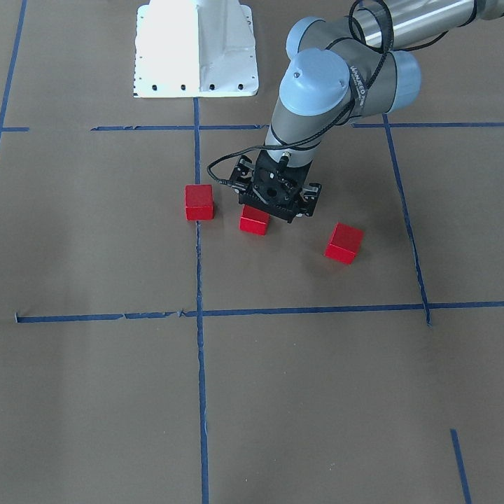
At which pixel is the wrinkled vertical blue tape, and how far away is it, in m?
(391, 150), 0.997 m
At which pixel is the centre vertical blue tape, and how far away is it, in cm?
(203, 404), 77.6 cm
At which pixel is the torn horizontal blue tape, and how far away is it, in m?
(70, 318), 0.820 m
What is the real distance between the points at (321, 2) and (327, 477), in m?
1.042
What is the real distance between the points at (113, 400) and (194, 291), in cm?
22.2
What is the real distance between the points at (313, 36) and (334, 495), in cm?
67.9
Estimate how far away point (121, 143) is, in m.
0.970
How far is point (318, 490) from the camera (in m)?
0.728
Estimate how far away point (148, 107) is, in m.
1.011
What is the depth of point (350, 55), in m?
0.644
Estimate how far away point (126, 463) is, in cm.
73.4
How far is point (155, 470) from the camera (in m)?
0.729
